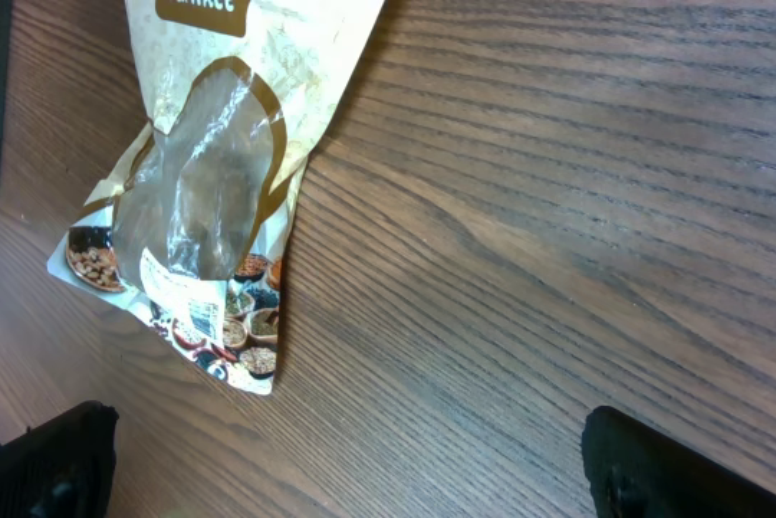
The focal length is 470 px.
how much distance between gripper fingers and the packet
[centimeters] Return JSON.
Answer:
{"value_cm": 13.8}
